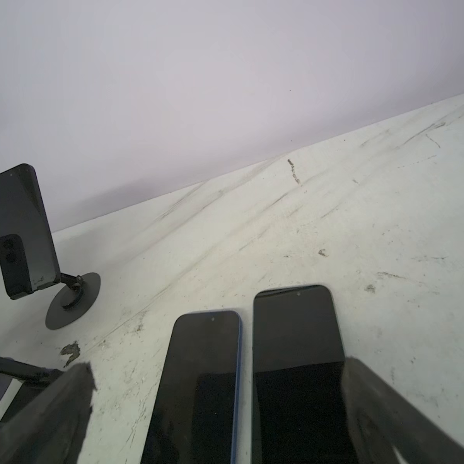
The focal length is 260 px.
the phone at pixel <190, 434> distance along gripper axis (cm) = 4.6
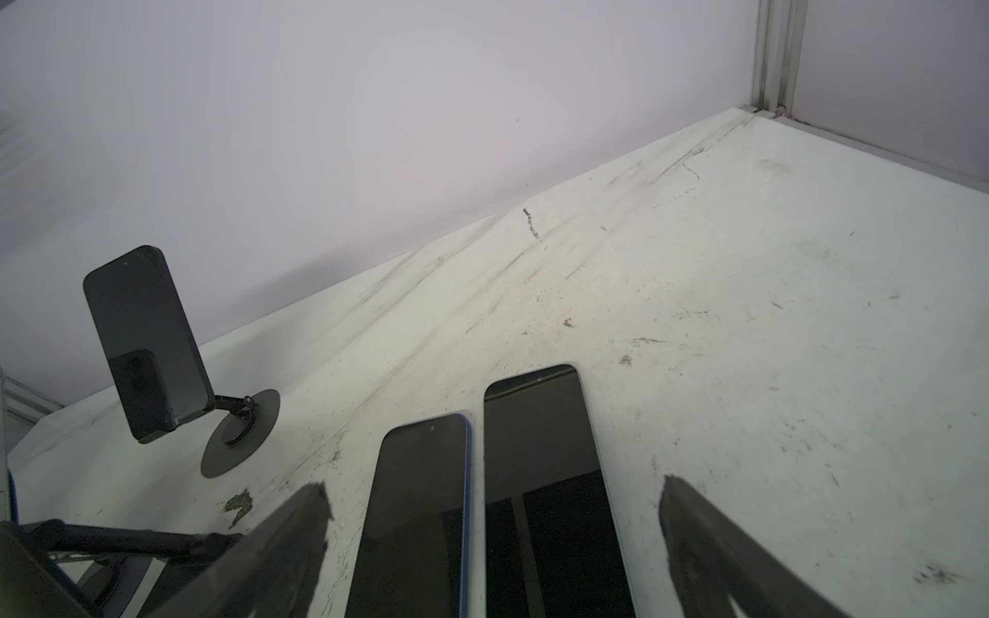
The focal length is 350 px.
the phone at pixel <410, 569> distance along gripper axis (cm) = 4.9
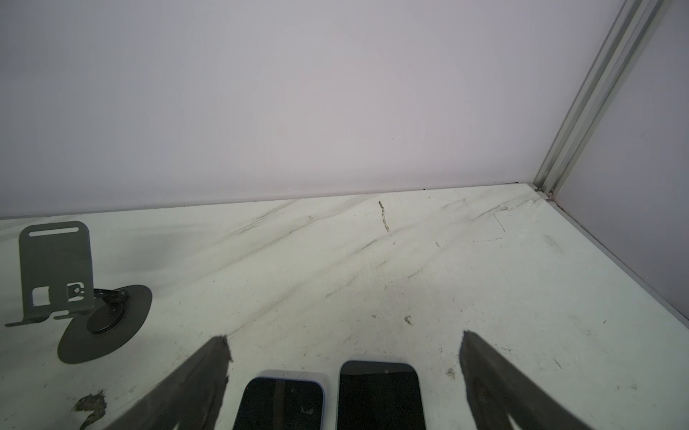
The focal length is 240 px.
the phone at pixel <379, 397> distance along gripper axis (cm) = 5.2
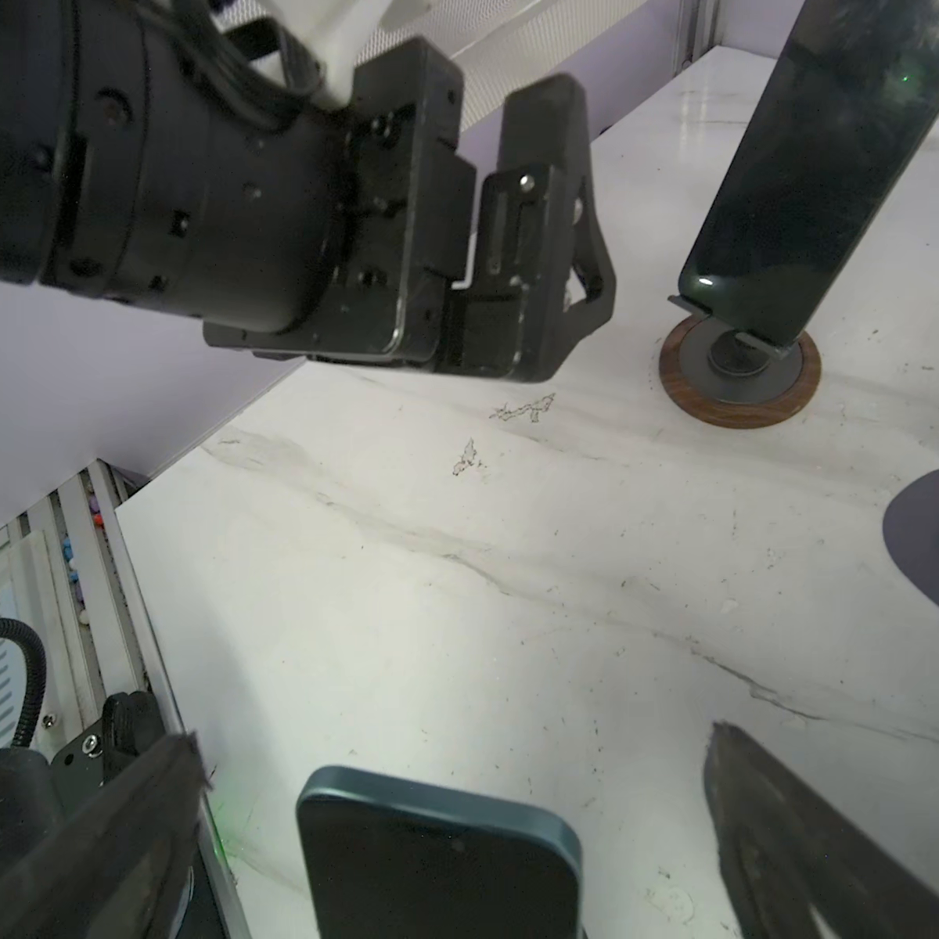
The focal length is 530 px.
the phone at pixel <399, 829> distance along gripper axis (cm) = 1.1
